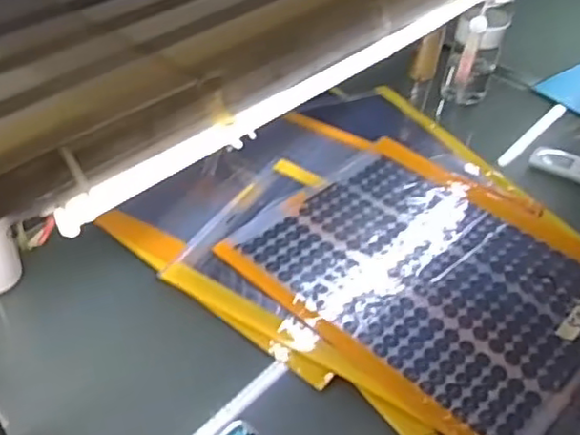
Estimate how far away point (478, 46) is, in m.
1.056
